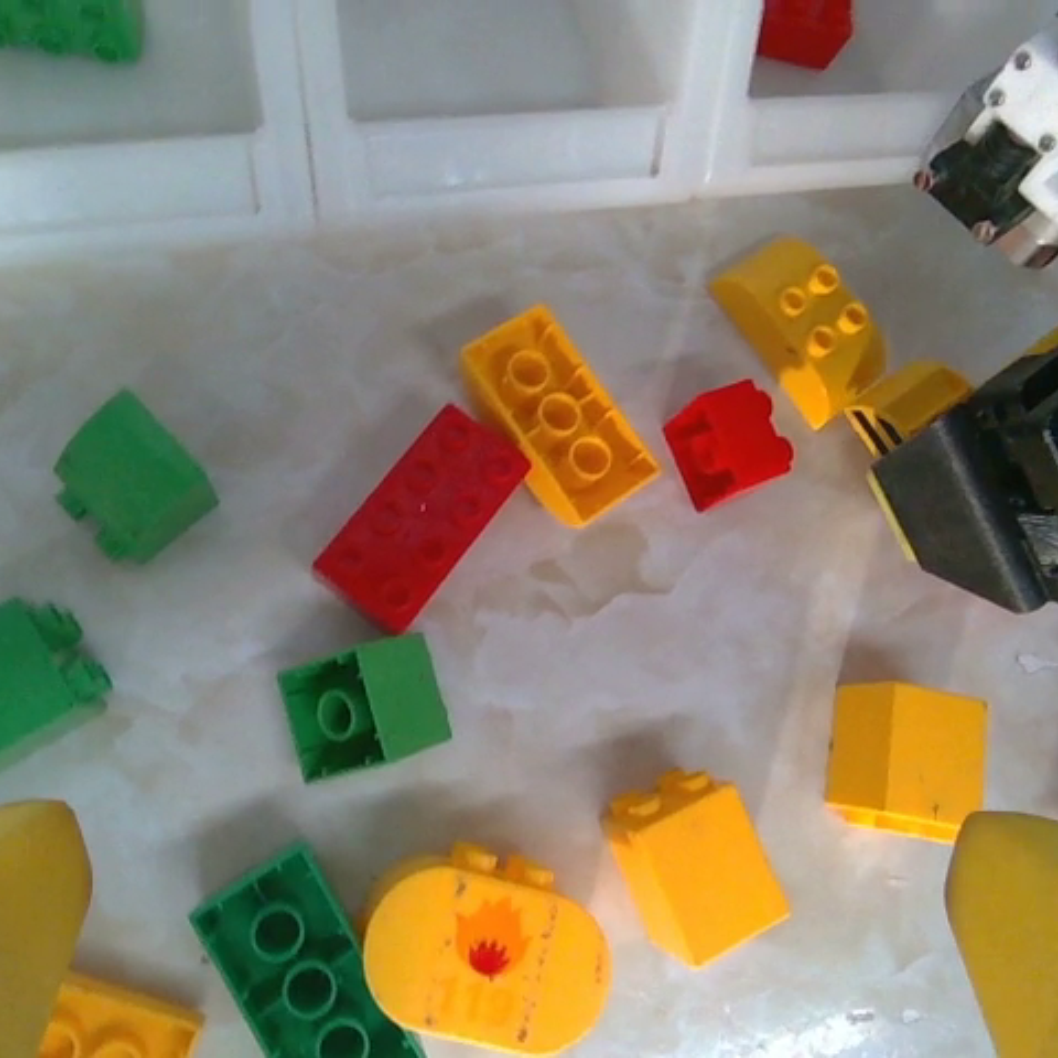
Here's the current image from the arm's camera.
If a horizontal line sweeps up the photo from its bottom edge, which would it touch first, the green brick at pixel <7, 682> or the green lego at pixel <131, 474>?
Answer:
the green brick
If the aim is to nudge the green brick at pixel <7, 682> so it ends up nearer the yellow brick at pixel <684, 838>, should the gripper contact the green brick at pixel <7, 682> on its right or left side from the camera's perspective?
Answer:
left
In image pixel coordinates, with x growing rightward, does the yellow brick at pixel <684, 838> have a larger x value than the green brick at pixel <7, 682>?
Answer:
yes
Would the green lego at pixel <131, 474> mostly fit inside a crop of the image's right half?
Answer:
no
